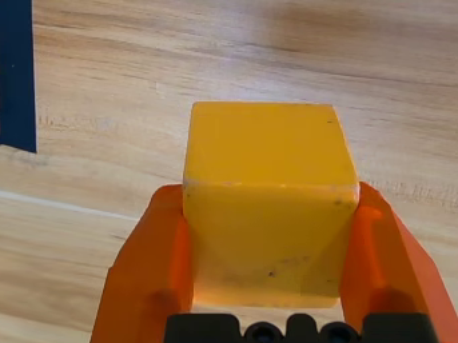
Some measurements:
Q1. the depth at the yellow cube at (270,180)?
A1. 4.9in

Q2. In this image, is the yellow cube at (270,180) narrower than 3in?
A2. yes

